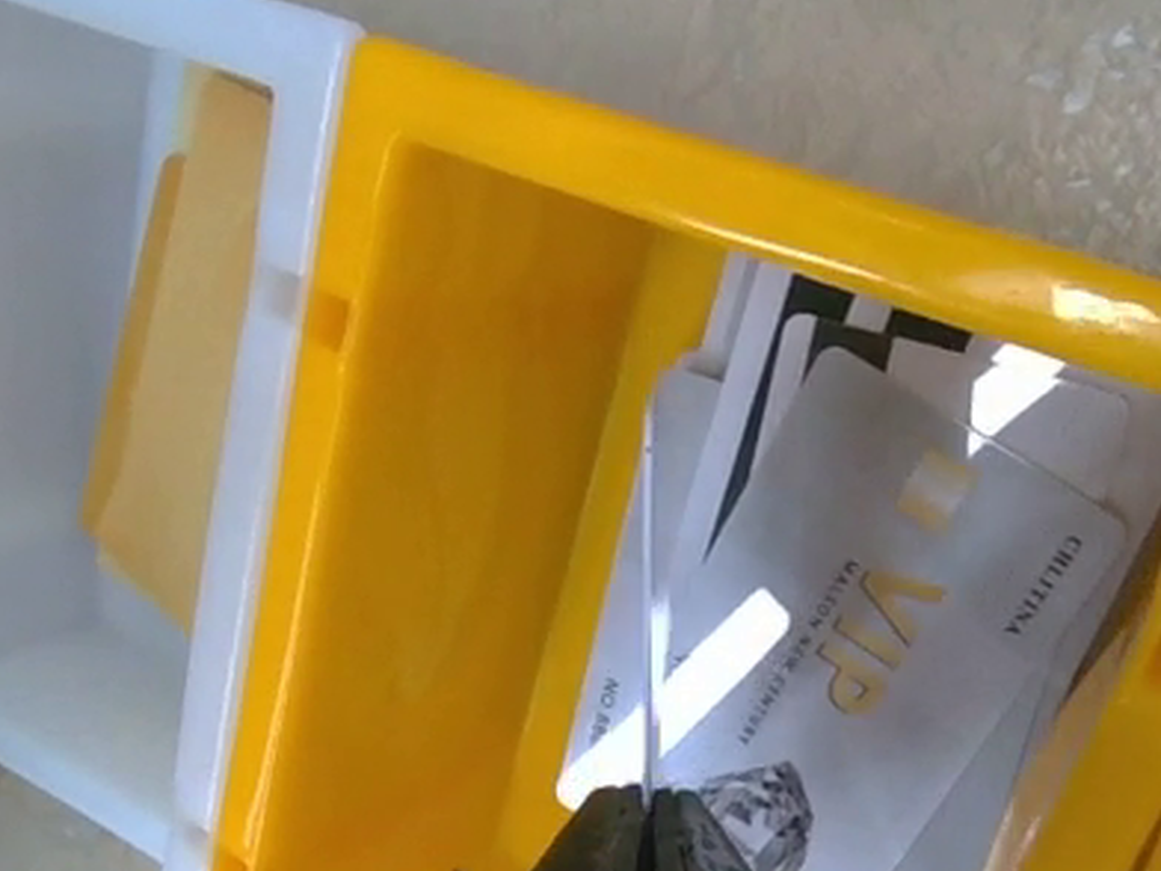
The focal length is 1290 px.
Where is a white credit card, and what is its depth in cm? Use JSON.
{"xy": [872, 611], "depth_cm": 20.3}
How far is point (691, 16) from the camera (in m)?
0.23
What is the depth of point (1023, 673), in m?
0.20
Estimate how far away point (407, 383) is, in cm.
17.6
